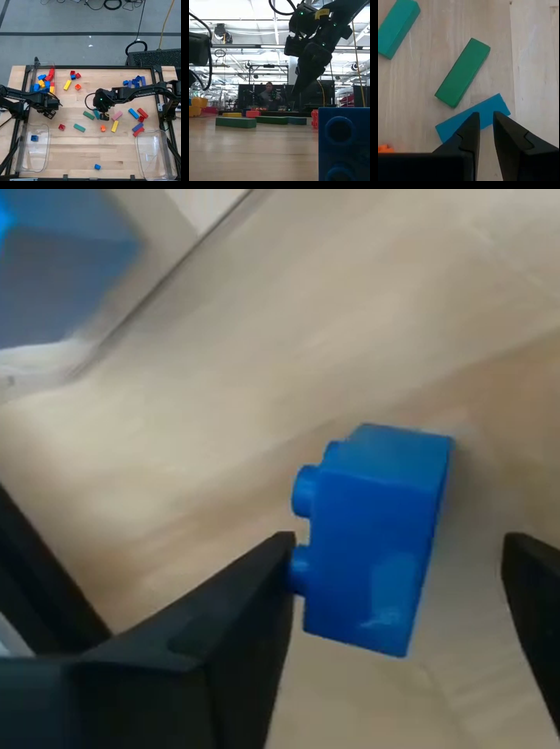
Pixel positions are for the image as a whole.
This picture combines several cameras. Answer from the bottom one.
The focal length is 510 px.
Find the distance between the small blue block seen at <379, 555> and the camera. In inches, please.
about 3.2 in
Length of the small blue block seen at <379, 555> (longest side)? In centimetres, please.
about 4.1 cm
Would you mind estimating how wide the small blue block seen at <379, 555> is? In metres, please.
about 0.020 m
